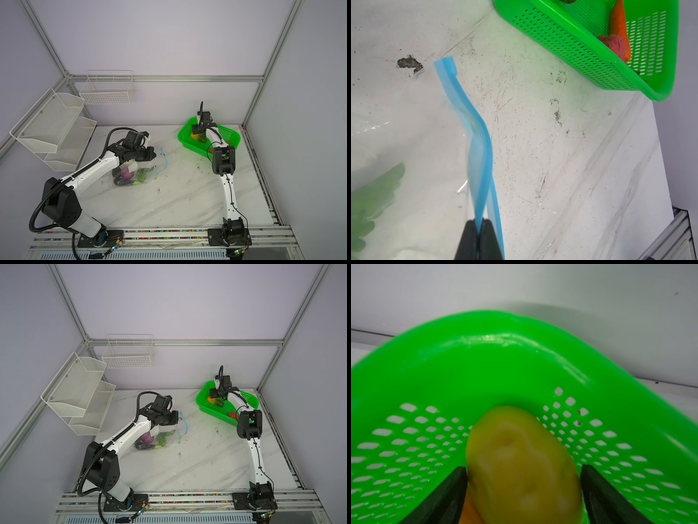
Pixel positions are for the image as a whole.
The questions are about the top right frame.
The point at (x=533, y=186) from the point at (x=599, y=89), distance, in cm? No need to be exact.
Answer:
25 cm
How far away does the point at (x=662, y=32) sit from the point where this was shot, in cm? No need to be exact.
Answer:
45 cm
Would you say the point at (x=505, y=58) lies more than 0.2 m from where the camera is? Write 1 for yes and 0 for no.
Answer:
1
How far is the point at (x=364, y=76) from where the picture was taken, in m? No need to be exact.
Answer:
0.19 m
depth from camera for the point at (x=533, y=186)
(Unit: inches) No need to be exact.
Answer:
13 in
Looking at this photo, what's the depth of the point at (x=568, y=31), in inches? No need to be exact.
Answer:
11 in
